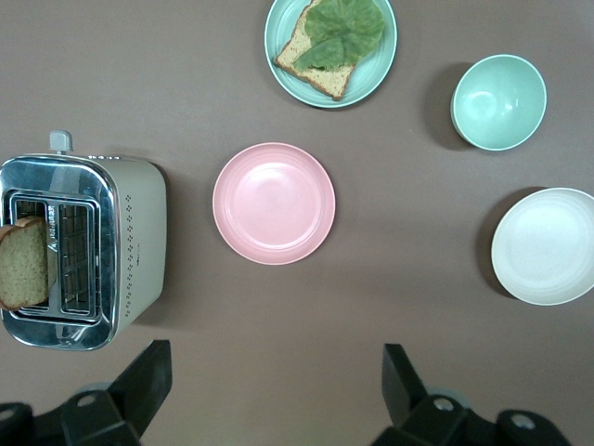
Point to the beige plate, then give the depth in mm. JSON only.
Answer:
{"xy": [545, 245], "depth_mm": 592}

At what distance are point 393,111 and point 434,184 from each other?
137 millimetres

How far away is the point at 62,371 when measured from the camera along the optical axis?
2.168 feet

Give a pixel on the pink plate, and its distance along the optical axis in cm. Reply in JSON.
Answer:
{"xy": [274, 203], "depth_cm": 60.3}

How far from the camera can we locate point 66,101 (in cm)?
58.3

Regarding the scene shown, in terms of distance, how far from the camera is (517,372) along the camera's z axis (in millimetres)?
641

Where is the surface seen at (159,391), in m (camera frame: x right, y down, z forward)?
(-0.055, 0.064, 0.139)

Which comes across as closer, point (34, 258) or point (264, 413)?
point (34, 258)

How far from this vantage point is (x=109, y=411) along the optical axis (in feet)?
0.327

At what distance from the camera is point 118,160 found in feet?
1.694

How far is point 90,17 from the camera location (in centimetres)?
56.2

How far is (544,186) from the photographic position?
0.588 meters

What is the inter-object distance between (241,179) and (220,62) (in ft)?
0.615

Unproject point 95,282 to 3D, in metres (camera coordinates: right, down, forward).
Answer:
(-0.257, 0.069, 0.448)

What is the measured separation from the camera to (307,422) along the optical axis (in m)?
0.668

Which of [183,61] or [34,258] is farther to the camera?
[183,61]

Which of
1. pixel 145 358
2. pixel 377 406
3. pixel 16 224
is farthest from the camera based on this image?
pixel 377 406

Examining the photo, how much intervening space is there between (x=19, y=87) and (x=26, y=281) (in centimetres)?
35.0

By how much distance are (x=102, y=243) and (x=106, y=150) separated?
0.232 meters
